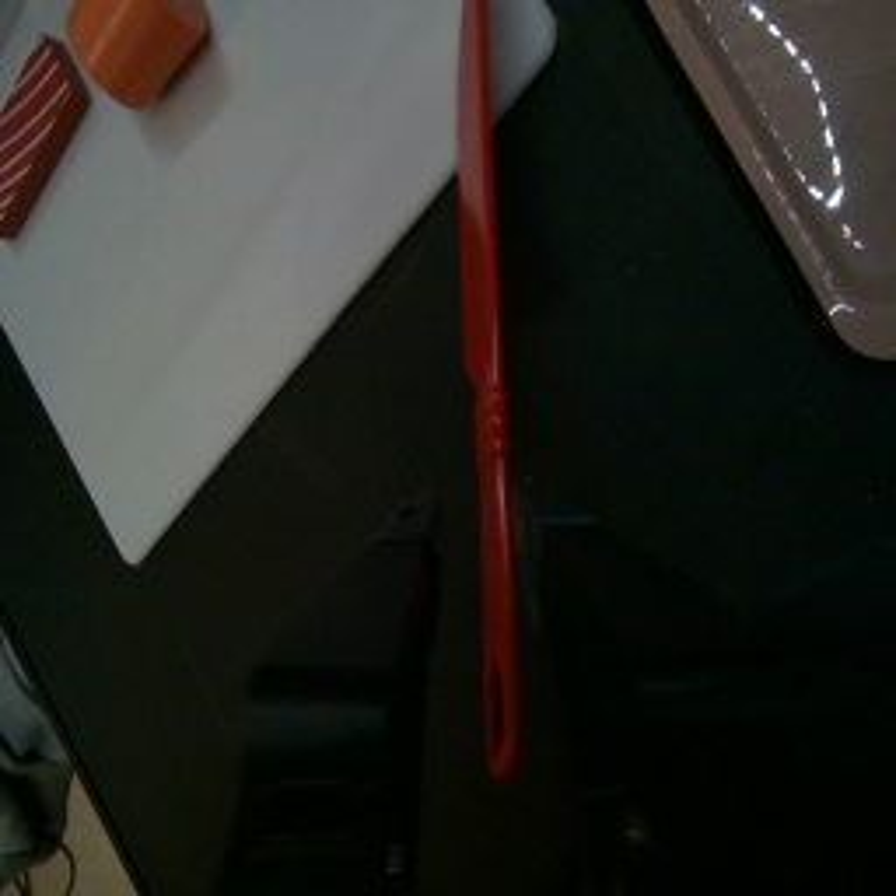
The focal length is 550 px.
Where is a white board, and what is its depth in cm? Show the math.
Pixel: (264, 281)
Edges: (87, 115), (335, 315)
Span in pixels = sqrt((335 - 87)**2 + (315 - 115)**2) = 319 px
Real span ~ 14.2 cm
Distance from the camera = focal length * real span / span in pixels = 550 * 14.2 / 319 = 24.5 cm
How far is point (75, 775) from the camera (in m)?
0.297
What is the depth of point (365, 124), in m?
0.206
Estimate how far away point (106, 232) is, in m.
0.250
